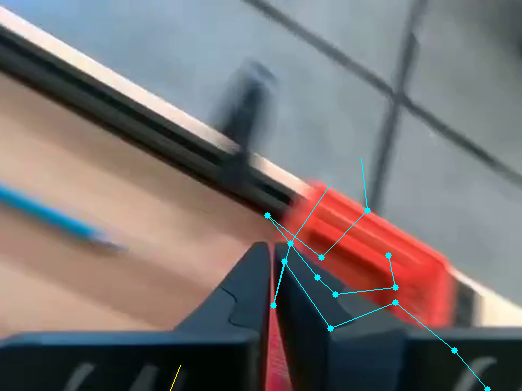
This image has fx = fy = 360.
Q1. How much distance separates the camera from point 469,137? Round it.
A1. Looks like 1.9 m.

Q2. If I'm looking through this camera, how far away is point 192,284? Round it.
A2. Roughly 0.2 m from the viewpoint.

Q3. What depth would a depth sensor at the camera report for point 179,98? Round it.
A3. Depth: 1.2 m.

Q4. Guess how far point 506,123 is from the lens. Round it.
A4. It's roughly 2.1 m from the lens.

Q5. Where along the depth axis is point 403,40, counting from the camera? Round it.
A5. Looks like 2.0 m.

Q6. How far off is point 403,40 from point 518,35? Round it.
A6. Approximately 1.2 m.

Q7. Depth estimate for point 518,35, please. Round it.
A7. Point 518,35 sits about 2.6 m away.

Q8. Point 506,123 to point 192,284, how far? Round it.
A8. Roughly 2.5 m in a straight line.

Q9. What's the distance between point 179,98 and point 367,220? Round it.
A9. approx 1.1 m

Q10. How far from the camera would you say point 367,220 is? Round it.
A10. The camera is 0.2 m from point 367,220.

